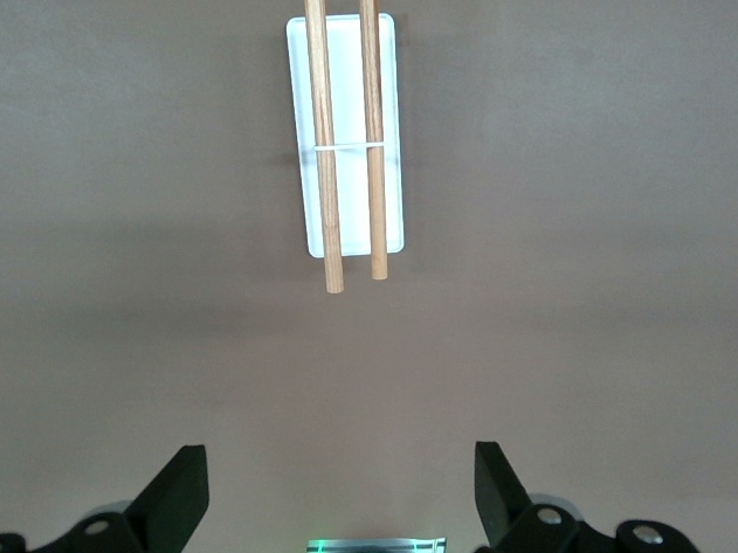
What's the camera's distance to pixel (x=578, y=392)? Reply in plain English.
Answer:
It's about 564 millimetres away.
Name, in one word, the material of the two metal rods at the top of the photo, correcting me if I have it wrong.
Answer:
Wood
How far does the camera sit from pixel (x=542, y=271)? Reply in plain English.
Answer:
The camera is 520 millimetres from pixel (x=542, y=271).
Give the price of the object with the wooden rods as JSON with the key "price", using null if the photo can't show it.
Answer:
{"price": null}
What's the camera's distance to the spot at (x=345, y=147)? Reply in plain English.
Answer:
355 millimetres from the camera.
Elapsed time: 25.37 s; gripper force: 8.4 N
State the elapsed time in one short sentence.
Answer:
The elapsed time is 25.37 s.
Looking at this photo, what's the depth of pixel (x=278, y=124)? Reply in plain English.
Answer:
It's about 466 millimetres away.
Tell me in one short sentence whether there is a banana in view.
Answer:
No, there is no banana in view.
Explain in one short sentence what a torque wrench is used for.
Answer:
A torque wrench is used to tighten fasteners to a specific torque.
